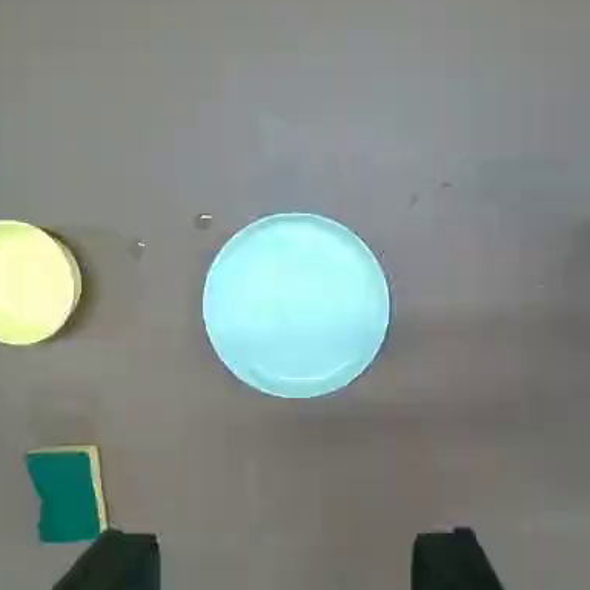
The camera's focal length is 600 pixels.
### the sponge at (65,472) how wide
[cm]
7.1 cm.

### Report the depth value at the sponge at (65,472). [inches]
25.5 in.

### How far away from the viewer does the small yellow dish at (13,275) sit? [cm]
60.1 cm.

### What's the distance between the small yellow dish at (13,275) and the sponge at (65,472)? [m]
0.217 m.

